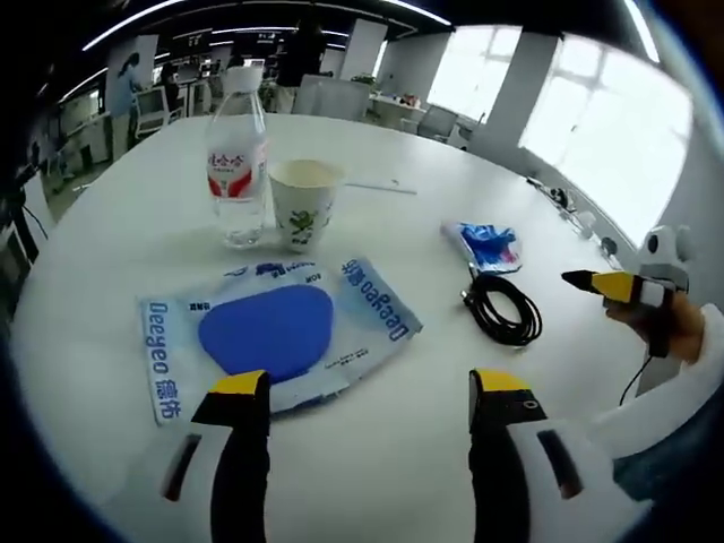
Q: Tell me whether the surface at (489, 396) is closer to the camera than the surface at (205, 169).
a. No
b. Yes
A: b.
Q: Taking depth into account, what's the distance between the flat blue-and-white packet at (277, 334) and the paper cup at (303, 201)?
a. 55 mm
b. 110 mm
c. 220 mm
d. 28 mm
A: b.
Q: Could you estimate how far the paper cup at (303, 201) is from the camera?
a. 193 mm
b. 791 mm
c. 494 mm
d. 309 mm
A: a.
Q: In this image, which is closer: the flat blue-and-white packet at (277, 334) or the smaller blue pouch at (489, 246)?
a. the smaller blue pouch
b. the flat blue-and-white packet
A: b.
Q: Straight-line distance, the surface at (549, 139) to the smaller blue pouch at (489, 246)?
a. 2523 mm
b. 722 mm
c. 1349 mm
d. 4716 mm
A: a.
Q: From the camera's point of view, is the surface at (402, 87) or the surface at (398, 239) farther away?
a. the surface at (398, 239)
b. the surface at (402, 87)
A: b.
Q: Tell me how much more distant the surface at (536, 301) is than the surface at (189, 205).
a. 107 mm
b. 71 mm
c. 163 mm
d. 47 mm
A: d.
